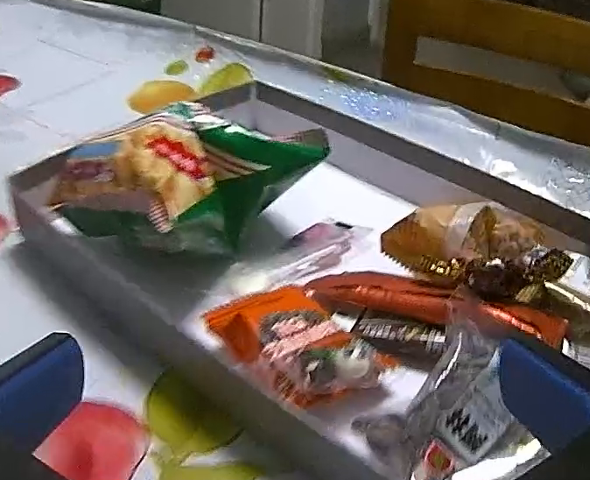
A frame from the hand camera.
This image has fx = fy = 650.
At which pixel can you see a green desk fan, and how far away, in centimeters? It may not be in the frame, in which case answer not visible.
not visible

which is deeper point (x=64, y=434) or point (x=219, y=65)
point (x=219, y=65)

